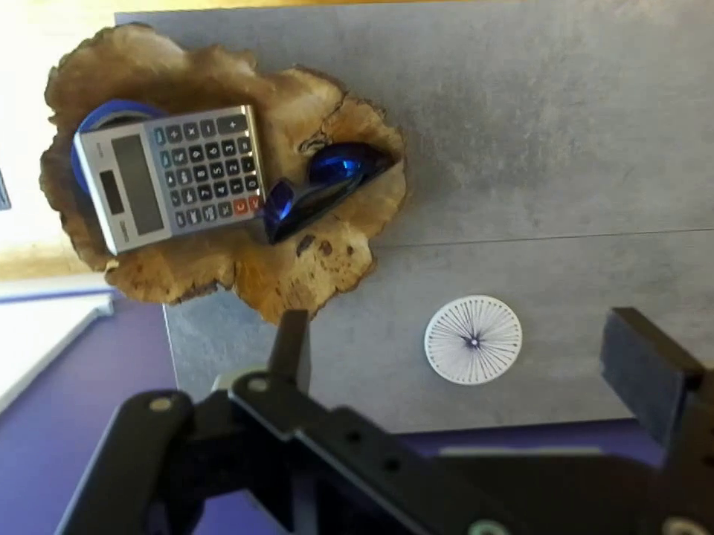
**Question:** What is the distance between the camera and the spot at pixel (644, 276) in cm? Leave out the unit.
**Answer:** 58.5

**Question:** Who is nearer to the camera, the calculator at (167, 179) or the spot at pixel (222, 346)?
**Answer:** calculator at (167, 179)

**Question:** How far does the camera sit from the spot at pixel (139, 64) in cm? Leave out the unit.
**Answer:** 45.8

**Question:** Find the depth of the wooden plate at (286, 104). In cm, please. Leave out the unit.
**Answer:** 47.5

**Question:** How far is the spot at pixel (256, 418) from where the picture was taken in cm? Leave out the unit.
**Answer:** 10.6

